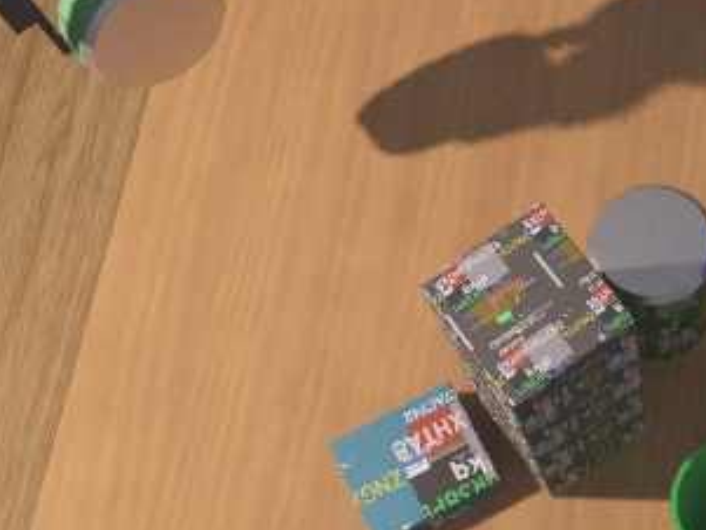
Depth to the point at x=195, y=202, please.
90.2 cm

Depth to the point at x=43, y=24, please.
71.8 cm

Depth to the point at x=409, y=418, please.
78.3 cm

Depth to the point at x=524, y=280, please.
60.6 cm

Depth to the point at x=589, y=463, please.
75.4 cm

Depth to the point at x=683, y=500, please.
67.3 cm

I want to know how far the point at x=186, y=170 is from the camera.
91.4 cm

